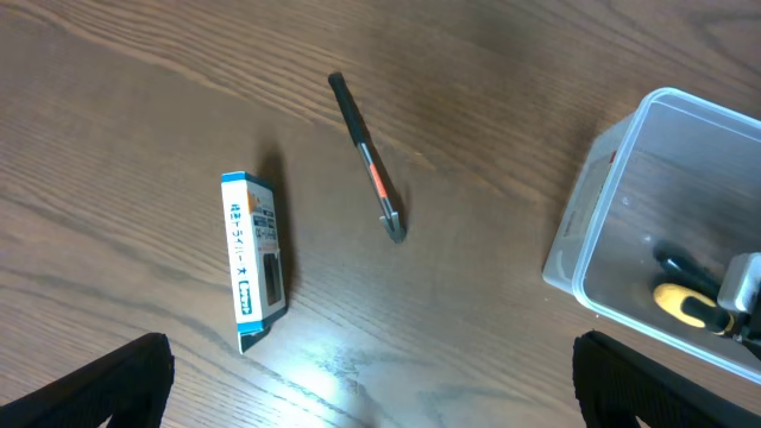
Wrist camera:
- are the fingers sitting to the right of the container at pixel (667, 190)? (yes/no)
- no
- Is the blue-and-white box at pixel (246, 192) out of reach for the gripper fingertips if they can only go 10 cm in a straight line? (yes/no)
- yes
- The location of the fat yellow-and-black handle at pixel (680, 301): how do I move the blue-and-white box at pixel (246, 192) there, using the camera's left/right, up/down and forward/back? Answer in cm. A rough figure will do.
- right by 39 cm; down by 10 cm; forward by 3 cm
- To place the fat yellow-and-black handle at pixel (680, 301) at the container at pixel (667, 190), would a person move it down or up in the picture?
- up
